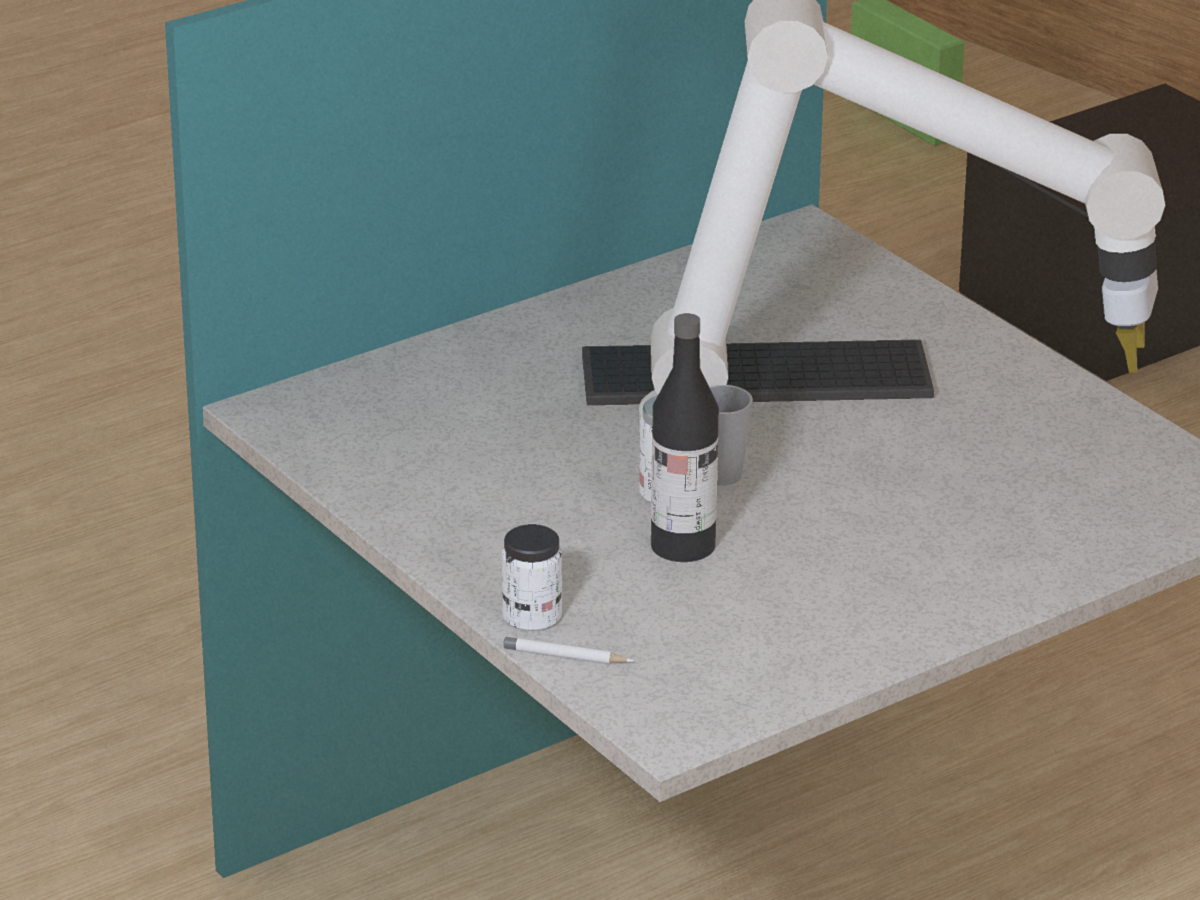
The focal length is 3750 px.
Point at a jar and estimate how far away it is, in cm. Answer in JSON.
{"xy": [531, 577], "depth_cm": 418.1}
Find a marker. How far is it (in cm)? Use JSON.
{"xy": [563, 650], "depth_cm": 417.2}
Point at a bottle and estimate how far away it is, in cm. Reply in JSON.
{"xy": [684, 454], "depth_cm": 427.5}
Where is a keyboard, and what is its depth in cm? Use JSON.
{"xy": [776, 371], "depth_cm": 470.1}
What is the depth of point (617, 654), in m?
4.185
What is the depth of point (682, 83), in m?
4.896
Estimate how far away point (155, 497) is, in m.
5.857
